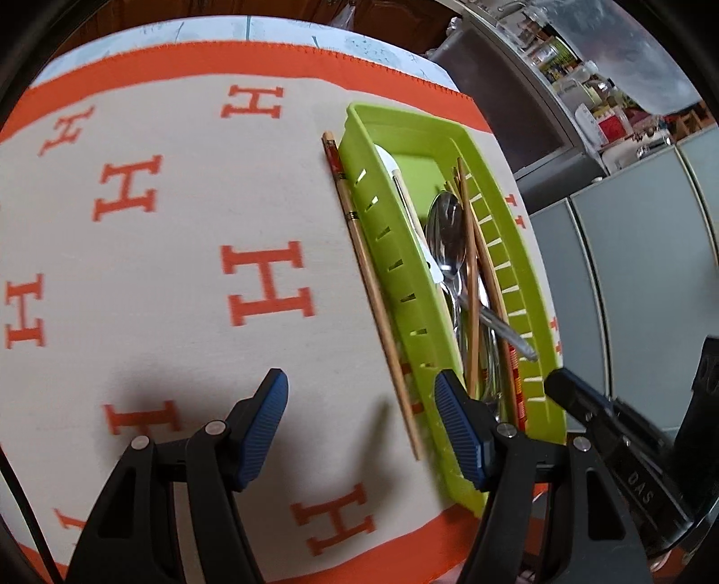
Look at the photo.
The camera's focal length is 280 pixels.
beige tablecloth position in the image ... (179, 269)
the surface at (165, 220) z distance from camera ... 4.9 inches
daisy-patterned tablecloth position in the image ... can't see any daisy-patterned tablecloth
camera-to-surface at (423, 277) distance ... 5.5 inches
